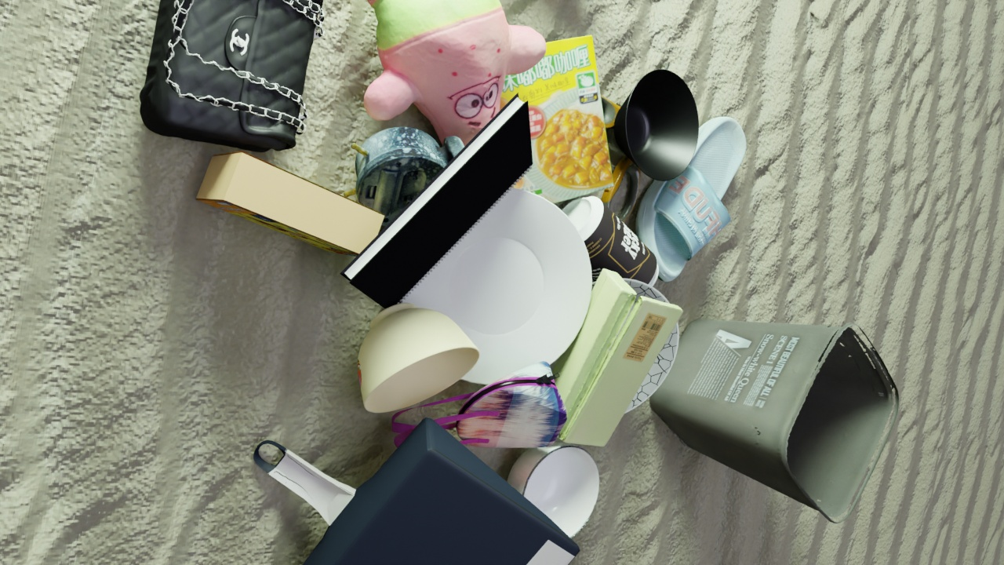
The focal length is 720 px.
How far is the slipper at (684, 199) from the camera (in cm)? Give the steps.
Edges: (745, 137), (649, 250)
True size across the view ≈ 18.7 cm
Size in the image = √((745 - 649)² + (250 - 137)²) = 148 px
Depth = focal length · true size / size in the image = 720 · 18.7 / 148 = 91.0 cm
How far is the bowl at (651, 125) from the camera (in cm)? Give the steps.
Edges: (656, 69), (656, 180)
True size across the view ≈ 12.8 cm
Size in the image = 180 - 69 = 111 px
Depth = focal length · true size / size in the image = 720 · 12.8 / 111 = 83.0 cm
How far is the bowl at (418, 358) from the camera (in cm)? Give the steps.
Edges: (358, 356), (479, 356)
True size across the view ≈ 11.5 cm
Size in the image = 479 - 358 = 121 px
Depth = focal length · true size / size in the image = 720 · 11.5 / 121 = 68.4 cm
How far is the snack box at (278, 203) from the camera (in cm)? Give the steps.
Edges: (206, 170), (375, 236)
True size across the view ≈ 15.2 cm
Size in the image = √((375 - 206)² + (236 - 170)²) = 181 px
Depth = focal length · true size / size in the image = 720 · 15.2 / 181 = 60.5 cm
